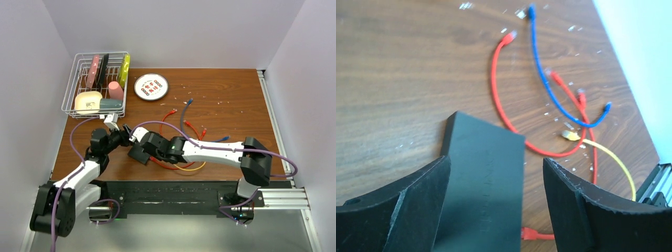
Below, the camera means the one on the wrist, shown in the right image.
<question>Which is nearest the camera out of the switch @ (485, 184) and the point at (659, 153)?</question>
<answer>the switch @ (485, 184)</answer>
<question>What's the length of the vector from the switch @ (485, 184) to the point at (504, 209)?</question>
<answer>0.035 metres</answer>
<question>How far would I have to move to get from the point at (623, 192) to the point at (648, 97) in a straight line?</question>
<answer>0.419 metres</answer>
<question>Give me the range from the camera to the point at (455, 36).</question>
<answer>0.279 metres</answer>
